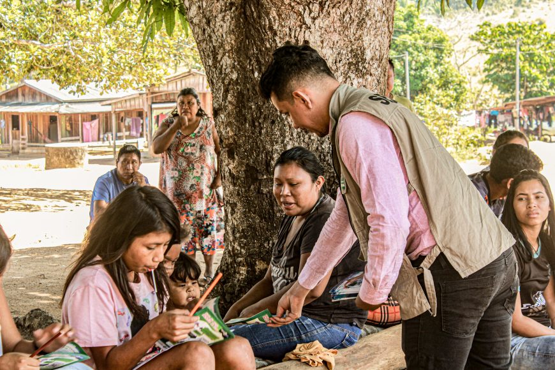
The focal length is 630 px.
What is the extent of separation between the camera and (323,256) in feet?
8.85

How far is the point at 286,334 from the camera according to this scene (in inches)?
124

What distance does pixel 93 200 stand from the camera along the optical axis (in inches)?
220

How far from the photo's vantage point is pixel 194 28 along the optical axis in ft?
13.8

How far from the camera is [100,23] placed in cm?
1200

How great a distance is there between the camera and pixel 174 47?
1414cm

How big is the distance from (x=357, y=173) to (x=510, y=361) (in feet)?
3.60

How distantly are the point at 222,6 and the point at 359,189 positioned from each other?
2193 millimetres

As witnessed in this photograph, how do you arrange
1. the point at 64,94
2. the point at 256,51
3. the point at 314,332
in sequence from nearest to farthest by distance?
the point at 314,332 → the point at 256,51 → the point at 64,94

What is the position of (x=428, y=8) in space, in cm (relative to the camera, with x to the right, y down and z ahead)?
(1849, -2161, 7700)

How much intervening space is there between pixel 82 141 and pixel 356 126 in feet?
100

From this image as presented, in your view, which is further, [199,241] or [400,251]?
[199,241]

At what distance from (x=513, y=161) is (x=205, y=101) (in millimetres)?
21128

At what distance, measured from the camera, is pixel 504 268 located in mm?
2312

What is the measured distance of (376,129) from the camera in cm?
214

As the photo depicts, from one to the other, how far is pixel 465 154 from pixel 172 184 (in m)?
15.6

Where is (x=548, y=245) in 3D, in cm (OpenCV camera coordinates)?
(157, 35, 362)

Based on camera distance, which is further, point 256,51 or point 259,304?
point 256,51

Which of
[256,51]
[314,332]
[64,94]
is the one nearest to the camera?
[314,332]

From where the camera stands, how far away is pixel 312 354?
10.1ft

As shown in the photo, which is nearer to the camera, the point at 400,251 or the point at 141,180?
the point at 400,251

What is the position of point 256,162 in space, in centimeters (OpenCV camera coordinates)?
(-14, -15, 409)

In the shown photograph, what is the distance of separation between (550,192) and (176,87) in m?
21.0
